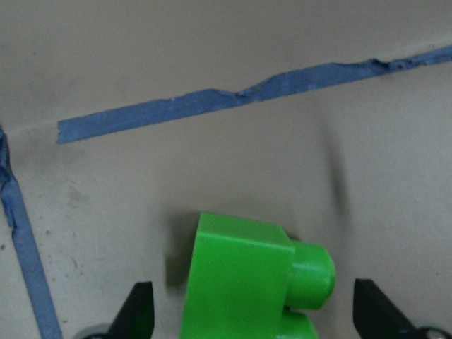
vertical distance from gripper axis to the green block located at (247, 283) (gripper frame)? Up by 2.0cm.
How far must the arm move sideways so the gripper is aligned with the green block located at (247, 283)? Left by 0.4cm.
